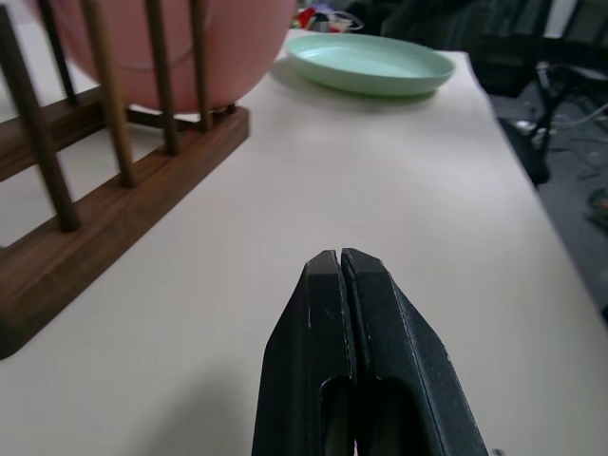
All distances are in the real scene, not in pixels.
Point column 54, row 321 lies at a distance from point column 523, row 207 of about 25 centimeters.
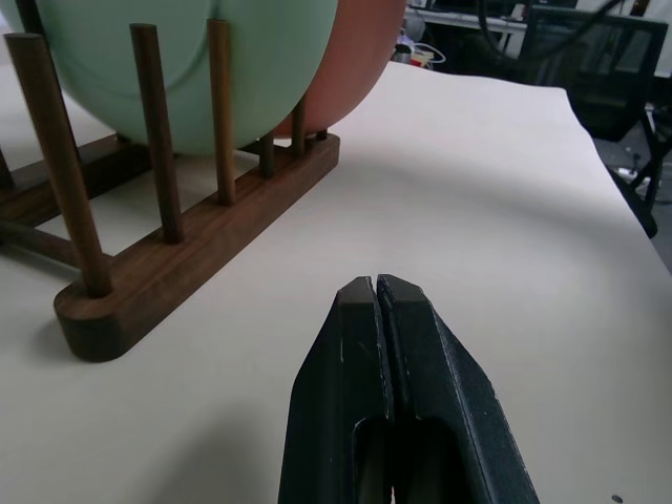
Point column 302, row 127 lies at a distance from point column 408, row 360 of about 20 centimeters.
